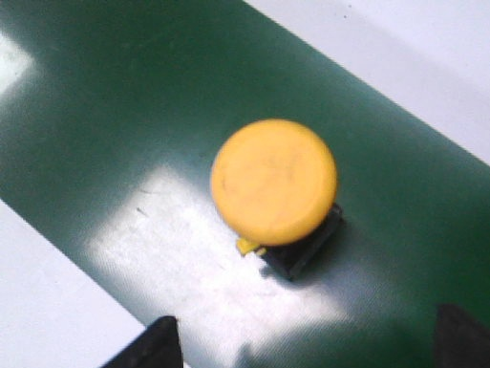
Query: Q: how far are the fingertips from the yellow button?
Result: Estimated at 4.8 centimeters.
